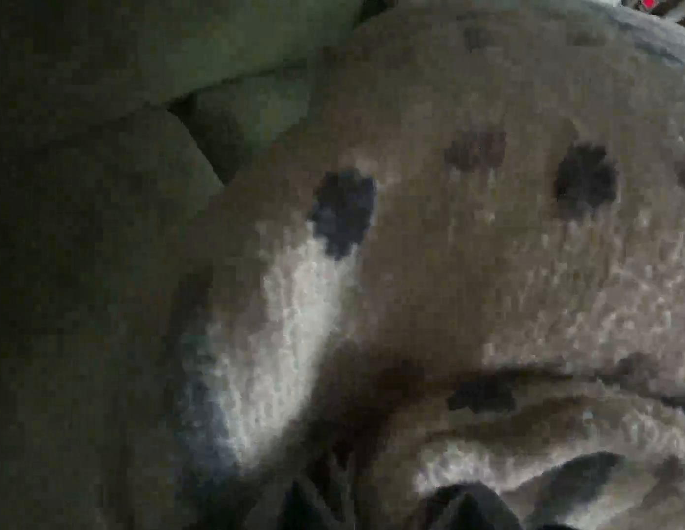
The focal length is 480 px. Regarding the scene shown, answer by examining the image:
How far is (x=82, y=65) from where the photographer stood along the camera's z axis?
0.508 m

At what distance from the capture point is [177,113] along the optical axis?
2.514ft

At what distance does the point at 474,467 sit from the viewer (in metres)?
0.088

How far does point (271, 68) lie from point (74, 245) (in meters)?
0.580

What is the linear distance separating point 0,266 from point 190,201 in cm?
28.3

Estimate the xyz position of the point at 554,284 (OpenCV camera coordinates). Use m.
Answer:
(0.044, 0.003, 0.096)

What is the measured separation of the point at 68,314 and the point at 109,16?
12.07 inches

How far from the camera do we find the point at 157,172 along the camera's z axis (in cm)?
66.9

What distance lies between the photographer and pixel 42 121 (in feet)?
1.720

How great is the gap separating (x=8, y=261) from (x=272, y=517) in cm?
50.1

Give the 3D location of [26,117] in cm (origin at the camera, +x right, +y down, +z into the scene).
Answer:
(-33.5, -15.9, 49.4)

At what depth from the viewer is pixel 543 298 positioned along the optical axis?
0.097 metres

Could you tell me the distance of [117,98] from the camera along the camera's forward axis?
0.623m

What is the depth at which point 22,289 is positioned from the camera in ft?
1.511

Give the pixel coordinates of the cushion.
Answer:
[615,275]
